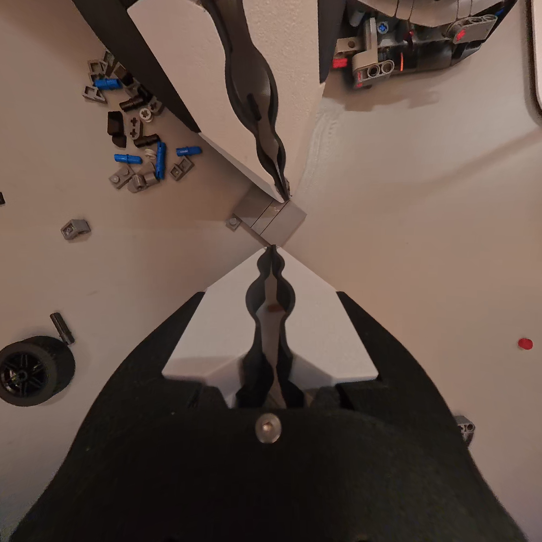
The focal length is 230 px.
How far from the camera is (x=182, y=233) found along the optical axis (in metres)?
0.160

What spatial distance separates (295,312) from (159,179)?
136 mm

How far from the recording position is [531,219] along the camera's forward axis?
16.7 cm

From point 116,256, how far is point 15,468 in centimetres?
16.8

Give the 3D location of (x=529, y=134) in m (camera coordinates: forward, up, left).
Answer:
(0.164, 0.098, -0.186)

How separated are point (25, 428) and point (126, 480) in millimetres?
203

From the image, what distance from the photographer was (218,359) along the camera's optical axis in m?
0.068

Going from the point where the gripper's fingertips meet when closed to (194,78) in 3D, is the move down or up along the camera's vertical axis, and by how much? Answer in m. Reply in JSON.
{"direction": "up", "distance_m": 0.060}

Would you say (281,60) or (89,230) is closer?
(281,60)

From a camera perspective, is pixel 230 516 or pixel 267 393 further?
pixel 267 393

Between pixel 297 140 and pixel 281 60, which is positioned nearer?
pixel 281 60

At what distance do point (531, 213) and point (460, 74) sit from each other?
112 millimetres

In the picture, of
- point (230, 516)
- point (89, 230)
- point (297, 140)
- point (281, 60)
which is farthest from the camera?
point (89, 230)

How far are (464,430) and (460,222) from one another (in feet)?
0.498

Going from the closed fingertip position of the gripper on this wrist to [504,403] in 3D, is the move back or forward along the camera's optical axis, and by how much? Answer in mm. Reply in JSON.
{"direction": "forward", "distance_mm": 20}

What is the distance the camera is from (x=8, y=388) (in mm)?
146

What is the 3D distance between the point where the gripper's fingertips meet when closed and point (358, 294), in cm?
7.2

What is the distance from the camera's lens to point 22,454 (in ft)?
0.530

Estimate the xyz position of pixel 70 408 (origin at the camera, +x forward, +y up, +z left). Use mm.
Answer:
(162, -98, 142)

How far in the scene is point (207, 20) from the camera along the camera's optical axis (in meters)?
0.077

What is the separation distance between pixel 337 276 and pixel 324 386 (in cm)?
10.9

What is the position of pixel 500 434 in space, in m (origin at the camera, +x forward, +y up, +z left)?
(0.173, -0.124, -0.175)

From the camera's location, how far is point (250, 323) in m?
0.080

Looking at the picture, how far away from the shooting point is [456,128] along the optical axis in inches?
6.39

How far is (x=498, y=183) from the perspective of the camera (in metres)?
0.165

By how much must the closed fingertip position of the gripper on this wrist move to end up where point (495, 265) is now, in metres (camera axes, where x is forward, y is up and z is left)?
(0.015, -0.011, -0.165)

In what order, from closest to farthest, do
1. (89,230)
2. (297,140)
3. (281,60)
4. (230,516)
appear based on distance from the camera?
(230,516) → (281,60) → (297,140) → (89,230)
